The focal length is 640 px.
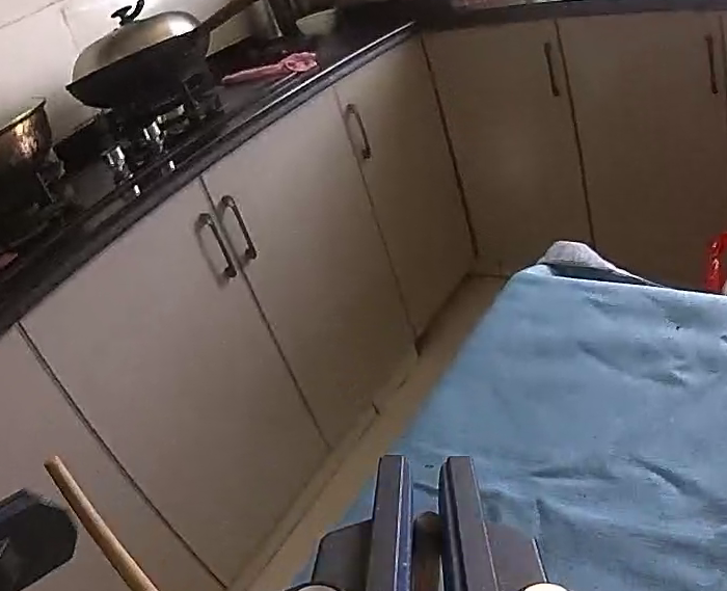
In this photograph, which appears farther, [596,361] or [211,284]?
[211,284]

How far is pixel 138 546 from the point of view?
98.9 cm

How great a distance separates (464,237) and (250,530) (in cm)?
100.7

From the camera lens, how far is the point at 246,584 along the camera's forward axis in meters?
1.210

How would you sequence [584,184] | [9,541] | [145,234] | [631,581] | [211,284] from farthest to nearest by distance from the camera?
[584,184] → [211,284] → [145,234] → [631,581] → [9,541]

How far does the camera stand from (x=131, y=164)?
1075 mm

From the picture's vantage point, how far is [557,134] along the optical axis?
4.790ft

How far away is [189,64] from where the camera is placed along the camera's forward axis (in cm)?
119.3

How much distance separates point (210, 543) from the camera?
112.6 cm

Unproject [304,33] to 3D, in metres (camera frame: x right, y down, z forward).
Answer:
(-0.168, -0.713, 1.637)

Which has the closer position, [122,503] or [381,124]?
[122,503]

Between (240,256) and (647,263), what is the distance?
1.043m

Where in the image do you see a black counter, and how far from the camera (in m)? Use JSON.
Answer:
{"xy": [178, 154], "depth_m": 1.066}

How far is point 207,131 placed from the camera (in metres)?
1.119

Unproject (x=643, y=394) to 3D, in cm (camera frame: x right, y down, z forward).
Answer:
(19.2, 6.8, 40.6)

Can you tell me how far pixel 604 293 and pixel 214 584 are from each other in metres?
0.983

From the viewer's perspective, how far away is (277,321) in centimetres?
122.6

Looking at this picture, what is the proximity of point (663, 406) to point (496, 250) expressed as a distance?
1441mm
